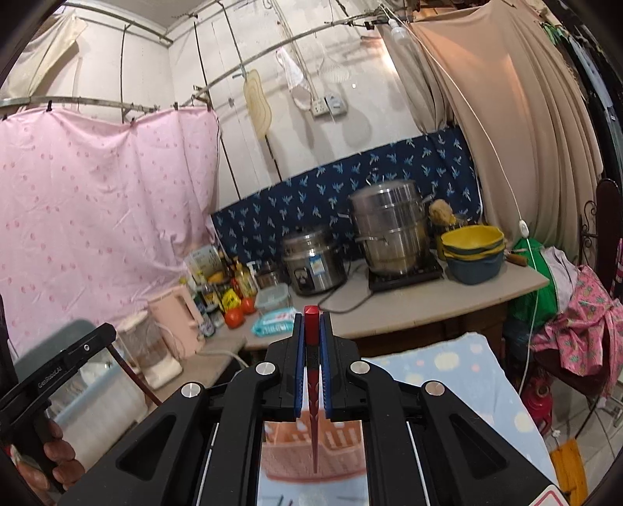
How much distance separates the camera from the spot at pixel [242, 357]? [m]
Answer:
0.782m
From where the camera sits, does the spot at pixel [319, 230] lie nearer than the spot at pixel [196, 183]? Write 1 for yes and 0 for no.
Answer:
1
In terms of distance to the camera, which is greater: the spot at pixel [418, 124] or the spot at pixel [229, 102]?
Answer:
the spot at pixel [229, 102]
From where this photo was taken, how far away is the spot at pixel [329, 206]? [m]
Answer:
1.180m
